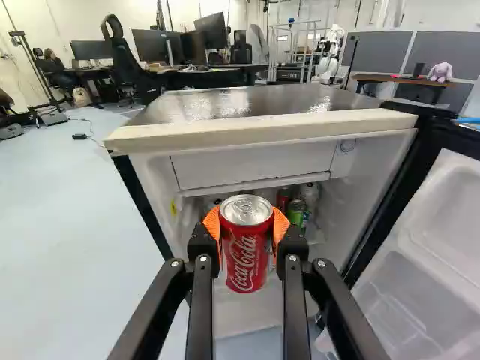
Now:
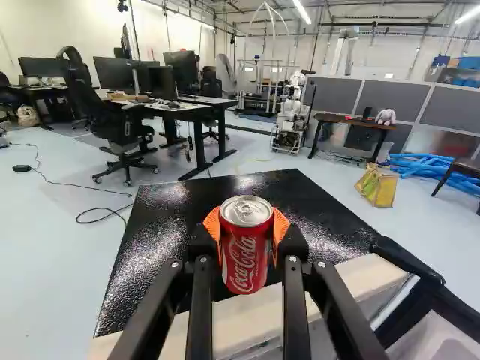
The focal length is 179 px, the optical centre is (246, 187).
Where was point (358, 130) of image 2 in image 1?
[407, 90]
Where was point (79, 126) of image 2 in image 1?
[124, 104]
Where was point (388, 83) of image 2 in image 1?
[444, 33]
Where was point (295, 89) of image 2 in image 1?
[332, 44]
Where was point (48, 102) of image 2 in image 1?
[97, 83]
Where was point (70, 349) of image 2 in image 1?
[117, 262]
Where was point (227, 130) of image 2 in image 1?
hidden
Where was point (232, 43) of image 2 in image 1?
[265, 11]
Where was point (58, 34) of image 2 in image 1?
[101, 17]
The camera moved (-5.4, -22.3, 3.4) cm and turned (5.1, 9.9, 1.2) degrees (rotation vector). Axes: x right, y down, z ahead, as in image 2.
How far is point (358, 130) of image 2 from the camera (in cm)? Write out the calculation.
Match in image 1: (407, 90)
Lens distortion: small
Corrected for the turn = (407, 90) rotated by (-5.1, -9.9, -1.2) degrees = (352, 117)
Shift in y = 117 - 130 = -13 px
Pixels from centre = 117 - 187 = -70 px
Depth = (focal length · move down - pixels from centre · move ahead) / shift = (179 · (-22.3) - (-70) · 3.4) / (-13) = (-3991.7 - (-238)) / (-13) = -3753.7 / (-13) = 288.7 cm
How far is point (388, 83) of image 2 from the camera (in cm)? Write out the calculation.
Match in image 1: (444, 33)
Lens distortion: too large to triangulate
Depth ≈ 255.3 cm
